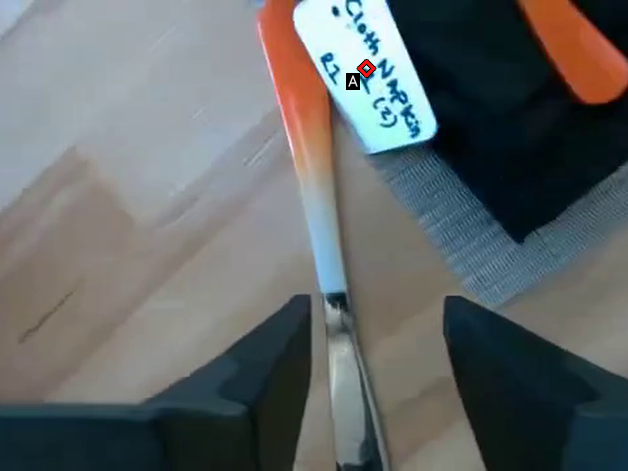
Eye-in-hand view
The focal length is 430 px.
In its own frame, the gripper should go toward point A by 0 cm to the left and 6 cm up.
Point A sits 12 cm from the camera.
